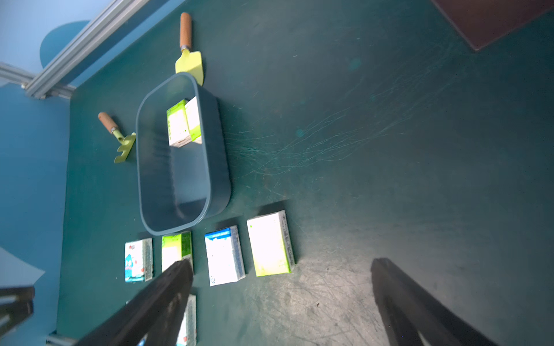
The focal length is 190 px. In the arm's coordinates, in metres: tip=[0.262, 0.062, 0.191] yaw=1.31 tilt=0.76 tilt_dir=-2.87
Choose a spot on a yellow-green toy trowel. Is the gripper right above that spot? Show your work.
Yellow-green toy trowel: pixel (189, 63)
Going straight down, the gripper lands at: (337, 227)
Gap right in the picture ≈ -0.285 m
Gap up in the picture ≈ 0.297 m
Picture right, in the arm's axes = (cos(yaw), sin(yaw)) = (cos(1.31), sin(1.31)) = (0.258, 0.966)
Picture up, in the arm's axes = (-sin(yaw), cos(yaw)) = (-0.966, 0.258)
Move = gap right × picture right + gap up × picture up = -0.285 × (0.258, 0.966) + 0.297 × (-0.966, 0.258) = (-0.360, -0.199) m
New position = tip + move = (0.262, 0.062) + (-0.360, -0.199) = (-0.098, -0.137) m
Length of the move = √((-0.360)² + (-0.199)²) = 0.411 m
Lined up (within 0.02 m)? 0.411 ≥ 0.02, so no
